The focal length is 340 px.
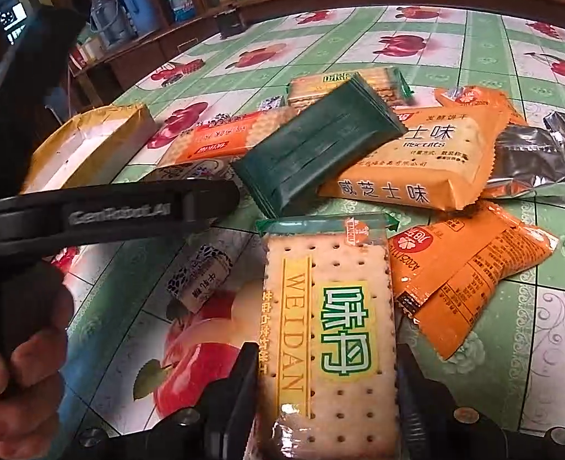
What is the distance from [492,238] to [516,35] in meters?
0.412

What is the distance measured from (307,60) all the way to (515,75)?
237mm

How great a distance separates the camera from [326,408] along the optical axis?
0.291ft

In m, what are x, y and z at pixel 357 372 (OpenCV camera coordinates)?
(0.022, 0.043, 0.094)

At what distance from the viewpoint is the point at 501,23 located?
370mm

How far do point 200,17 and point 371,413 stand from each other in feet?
5.338

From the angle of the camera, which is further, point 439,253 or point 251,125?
point 251,125

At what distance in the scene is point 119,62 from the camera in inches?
58.12

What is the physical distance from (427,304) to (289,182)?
0.098 m

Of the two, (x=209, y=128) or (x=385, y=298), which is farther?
(x=209, y=128)

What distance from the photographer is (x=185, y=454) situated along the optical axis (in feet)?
0.197

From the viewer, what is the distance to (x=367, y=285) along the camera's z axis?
114 millimetres

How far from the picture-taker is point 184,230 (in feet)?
0.448

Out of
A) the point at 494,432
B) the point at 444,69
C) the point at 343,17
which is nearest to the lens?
the point at 494,432

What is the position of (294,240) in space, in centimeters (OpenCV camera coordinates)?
(0.5, 0.4, 13.1)

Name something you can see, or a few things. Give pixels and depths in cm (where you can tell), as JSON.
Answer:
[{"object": "Weidan cracker pack", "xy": [332, 337], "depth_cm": 10.3}, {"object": "yellow box", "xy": [95, 144]}]

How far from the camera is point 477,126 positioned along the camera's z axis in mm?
143

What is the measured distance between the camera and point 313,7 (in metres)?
1.106
